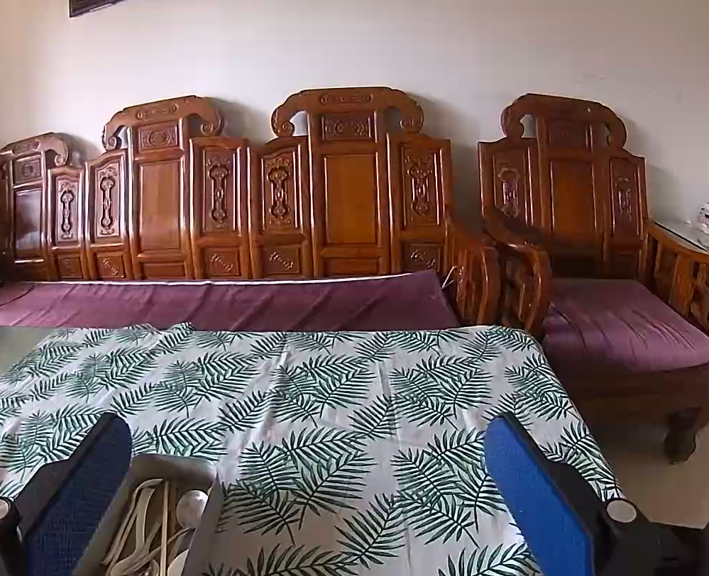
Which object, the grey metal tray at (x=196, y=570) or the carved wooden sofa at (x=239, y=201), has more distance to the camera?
the carved wooden sofa
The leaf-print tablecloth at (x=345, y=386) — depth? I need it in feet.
2.4 ft
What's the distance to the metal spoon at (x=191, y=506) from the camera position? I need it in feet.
1.5 ft
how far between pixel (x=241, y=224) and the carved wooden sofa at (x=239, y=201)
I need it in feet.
0.3 ft
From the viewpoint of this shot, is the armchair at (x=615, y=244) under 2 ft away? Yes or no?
no
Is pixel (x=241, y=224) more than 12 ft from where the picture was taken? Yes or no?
no
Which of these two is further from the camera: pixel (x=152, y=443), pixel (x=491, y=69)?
pixel (x=491, y=69)
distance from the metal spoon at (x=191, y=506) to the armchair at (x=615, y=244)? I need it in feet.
5.2 ft
